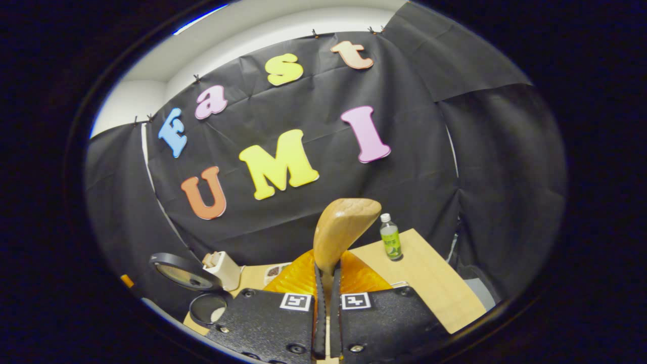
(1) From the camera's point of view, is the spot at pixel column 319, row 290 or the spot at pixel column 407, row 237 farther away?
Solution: spot at pixel column 407, row 237
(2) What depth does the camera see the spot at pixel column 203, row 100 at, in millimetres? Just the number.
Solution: 622
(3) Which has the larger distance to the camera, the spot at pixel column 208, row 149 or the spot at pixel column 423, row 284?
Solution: spot at pixel column 208, row 149
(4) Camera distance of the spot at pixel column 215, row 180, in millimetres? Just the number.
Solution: 726
